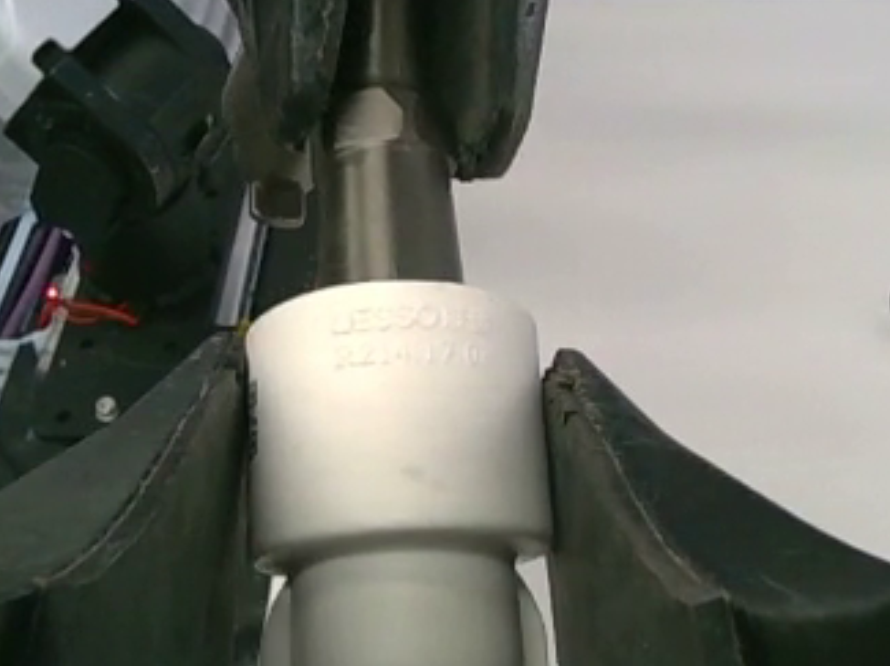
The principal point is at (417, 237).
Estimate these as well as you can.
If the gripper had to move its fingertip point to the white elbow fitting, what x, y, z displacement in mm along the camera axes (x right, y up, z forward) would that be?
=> [1, -8, -36]
